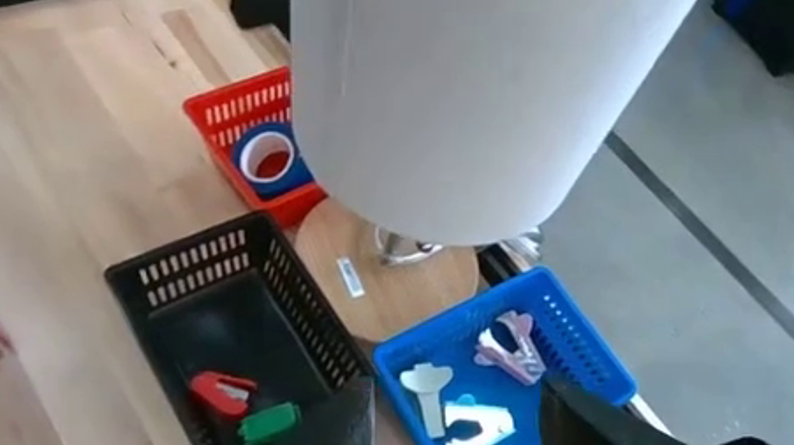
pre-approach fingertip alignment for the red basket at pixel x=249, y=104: 0.141 metres left and 0.043 metres up.
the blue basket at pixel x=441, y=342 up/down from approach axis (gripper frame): 0.117 metres down.
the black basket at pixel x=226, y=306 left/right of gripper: Left.
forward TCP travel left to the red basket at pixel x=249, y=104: 0.387 metres.
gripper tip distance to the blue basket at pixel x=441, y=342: 0.304 metres.
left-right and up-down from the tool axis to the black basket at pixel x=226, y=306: 0.143 metres left and 0.092 metres down.
